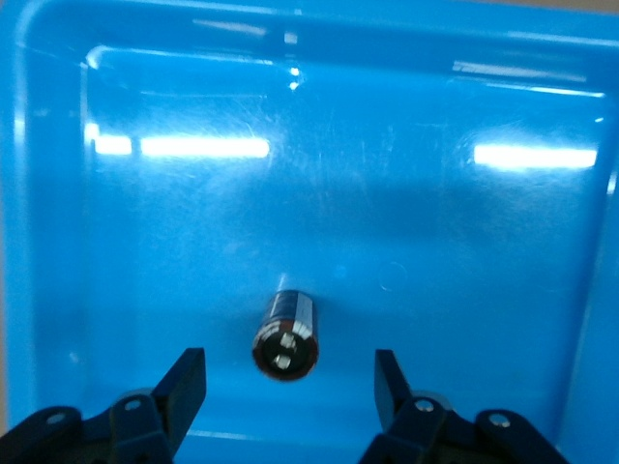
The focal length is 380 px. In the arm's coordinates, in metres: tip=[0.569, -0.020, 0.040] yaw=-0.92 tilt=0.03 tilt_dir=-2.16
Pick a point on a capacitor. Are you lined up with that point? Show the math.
Capacitor: at (284, 352)
Going straight down, the gripper lands at: (289, 377)
Error right in the image: about -0.002 m
Error up in the image: about 0.011 m
Image right, in the arm's axes = (cos(yaw), sin(yaw)) = (cos(-0.92), sin(-0.92)) = (0.606, -0.796)
Image up, in the arm's axes = (-sin(yaw), cos(yaw)) = (0.796, 0.606)
Move = error right * image right + error up * image up = -0.002 * (0.606, -0.796) + 0.011 * (0.796, 0.606) = (0.008, 0.008) m
Goal = tip + move = (0.569, -0.020) + (0.008, 0.008) = (0.577, -0.012) m
Length of the move = sqrt(0.008^2 + 0.008^2) = 0.011 m
Lined up (within 0.02 m)? 0.011 < 0.02, so yes
